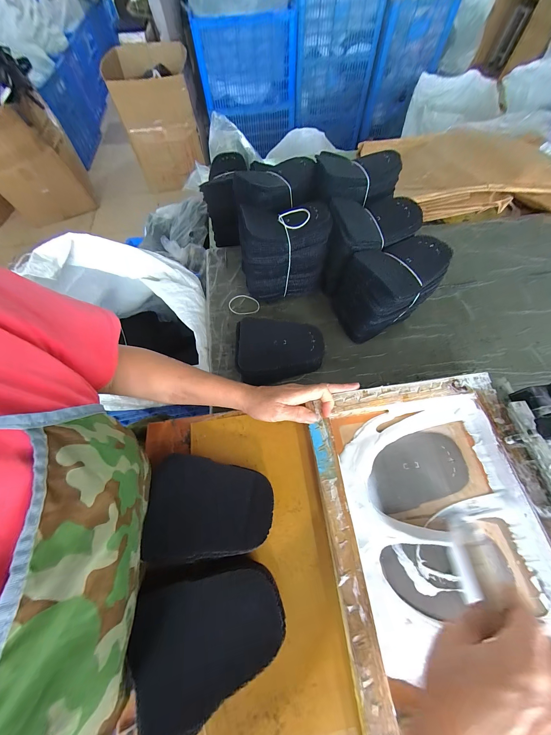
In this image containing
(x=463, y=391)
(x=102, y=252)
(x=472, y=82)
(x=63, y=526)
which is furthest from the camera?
(x=472, y=82)

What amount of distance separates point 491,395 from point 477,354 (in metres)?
0.161

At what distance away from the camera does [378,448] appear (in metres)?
0.341

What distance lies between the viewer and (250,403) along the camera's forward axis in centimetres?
33.8

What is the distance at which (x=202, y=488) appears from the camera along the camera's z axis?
29.2cm

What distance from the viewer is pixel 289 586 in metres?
0.288

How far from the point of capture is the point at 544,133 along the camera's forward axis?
783 mm

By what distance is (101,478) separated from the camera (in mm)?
183

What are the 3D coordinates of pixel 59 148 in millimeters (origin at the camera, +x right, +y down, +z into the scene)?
(-1431, -1455, 1625)

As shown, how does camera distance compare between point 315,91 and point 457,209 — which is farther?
point 315,91

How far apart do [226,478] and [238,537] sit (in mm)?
62

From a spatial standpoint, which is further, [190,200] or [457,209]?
[190,200]

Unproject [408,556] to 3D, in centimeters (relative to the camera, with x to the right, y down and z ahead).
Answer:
(15.9, 22.6, 29.3)

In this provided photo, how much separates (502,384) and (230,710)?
1.781ft

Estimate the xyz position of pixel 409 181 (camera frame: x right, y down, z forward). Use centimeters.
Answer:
(35.6, -49.4, 65.1)

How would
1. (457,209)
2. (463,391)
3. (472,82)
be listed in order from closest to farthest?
(463,391) < (457,209) < (472,82)

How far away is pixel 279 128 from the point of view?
2.063 metres

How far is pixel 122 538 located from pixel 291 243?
16.21 inches

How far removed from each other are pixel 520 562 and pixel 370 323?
1.145 feet

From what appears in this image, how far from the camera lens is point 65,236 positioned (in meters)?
0.474

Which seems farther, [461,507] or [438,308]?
[438,308]

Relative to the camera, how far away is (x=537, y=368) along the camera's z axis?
1.480ft

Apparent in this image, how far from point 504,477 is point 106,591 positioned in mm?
442
